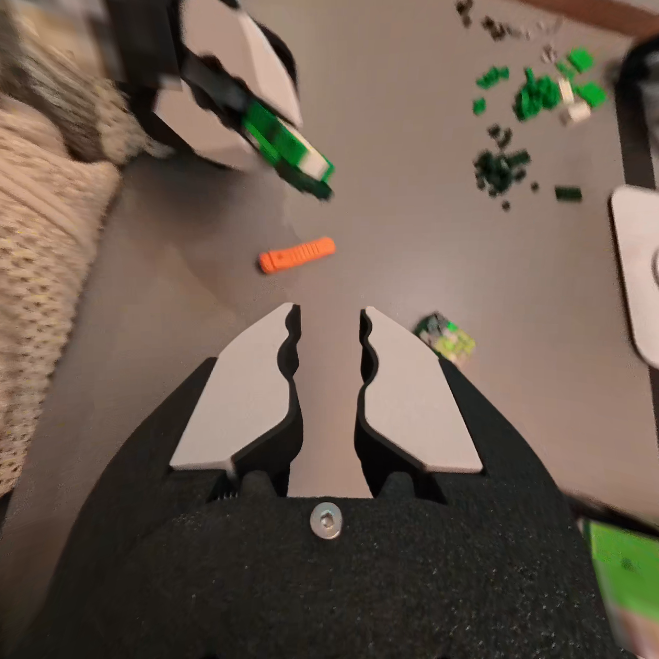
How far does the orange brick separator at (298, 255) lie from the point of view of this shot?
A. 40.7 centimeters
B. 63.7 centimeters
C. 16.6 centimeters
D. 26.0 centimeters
D
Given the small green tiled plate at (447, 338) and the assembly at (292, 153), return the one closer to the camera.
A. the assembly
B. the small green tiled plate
A
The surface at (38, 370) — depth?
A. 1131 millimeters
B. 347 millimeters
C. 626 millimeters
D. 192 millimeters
D
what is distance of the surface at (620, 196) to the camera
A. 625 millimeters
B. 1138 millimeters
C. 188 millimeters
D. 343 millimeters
D
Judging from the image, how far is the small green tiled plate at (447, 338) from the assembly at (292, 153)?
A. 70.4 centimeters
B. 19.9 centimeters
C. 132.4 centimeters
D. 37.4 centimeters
B
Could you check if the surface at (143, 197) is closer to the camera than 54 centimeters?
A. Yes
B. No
A
